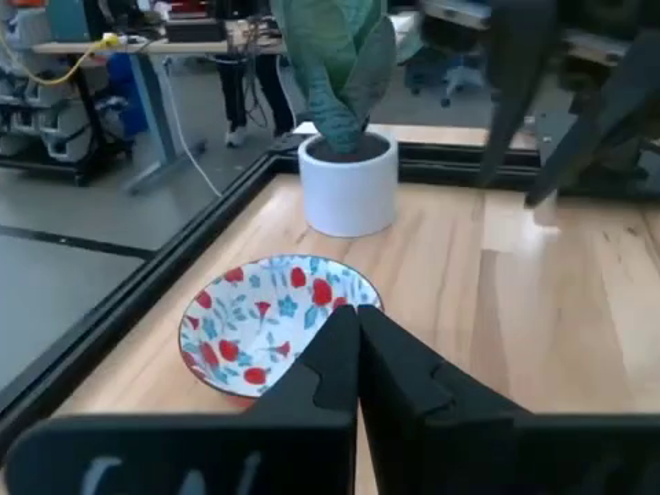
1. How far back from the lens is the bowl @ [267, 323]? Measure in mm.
Approximately 311 millimeters.
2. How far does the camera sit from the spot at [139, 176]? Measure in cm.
About 267.2 centimeters from the camera.
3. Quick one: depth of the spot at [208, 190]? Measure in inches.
Depth: 99.6 inches.
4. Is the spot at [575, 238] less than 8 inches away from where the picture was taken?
No.
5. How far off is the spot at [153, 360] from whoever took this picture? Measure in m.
That's 0.310 meters.
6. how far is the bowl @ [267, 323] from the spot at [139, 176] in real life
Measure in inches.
Looks like 104.6 inches.
